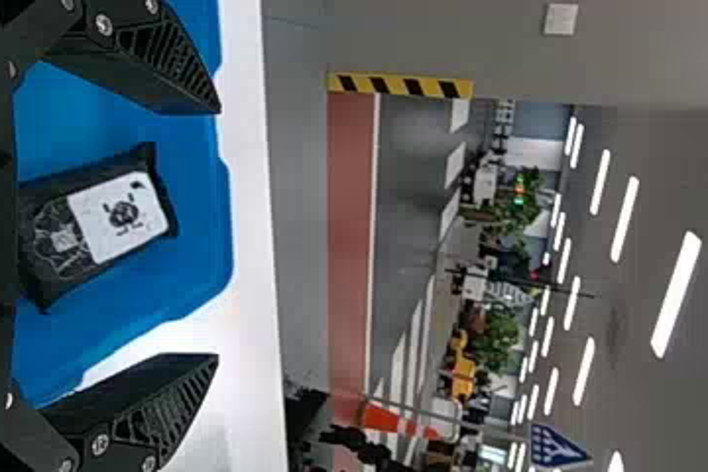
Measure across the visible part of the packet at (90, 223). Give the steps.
Real size ≈ 7.8 cm
Edge pixels: (73, 171), (106, 270)
Size in the image = √((106 − 73)² + (270 − 171)²) = 104 px
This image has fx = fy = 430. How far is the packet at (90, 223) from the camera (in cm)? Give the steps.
Depth = focal length × real size ÷ size in the image = 430 × 7.8 ÷ 104 = 32.2 cm
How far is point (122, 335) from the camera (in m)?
0.315
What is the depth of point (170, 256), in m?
0.402
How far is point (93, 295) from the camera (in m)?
0.341
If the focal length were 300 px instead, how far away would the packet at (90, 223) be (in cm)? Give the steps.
Depth = focal length × real size ÷ size in the image = 300 × 7.8 ÷ 104 = 22.5 cm
